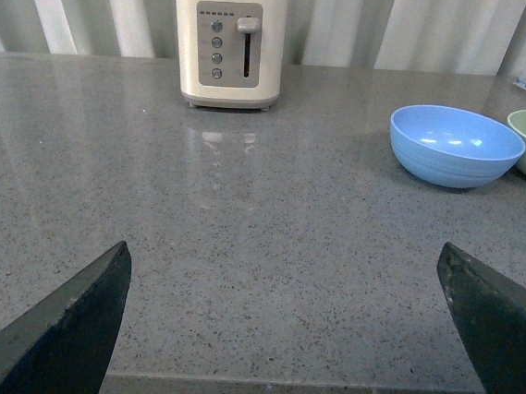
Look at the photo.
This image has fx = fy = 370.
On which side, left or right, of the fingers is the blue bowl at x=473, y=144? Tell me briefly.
Going by the photo, right.

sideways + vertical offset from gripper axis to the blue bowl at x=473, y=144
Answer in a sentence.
It's 10.2 inches to the right and 4.4 inches down in the gripper's frame.

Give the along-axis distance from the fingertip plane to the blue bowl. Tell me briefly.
Still 12.3 inches.

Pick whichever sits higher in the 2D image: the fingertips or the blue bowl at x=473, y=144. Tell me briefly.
The blue bowl at x=473, y=144 is higher in the 2D image.

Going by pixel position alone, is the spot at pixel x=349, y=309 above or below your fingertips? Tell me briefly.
The spot at pixel x=349, y=309 appears below the fingertips in the image.

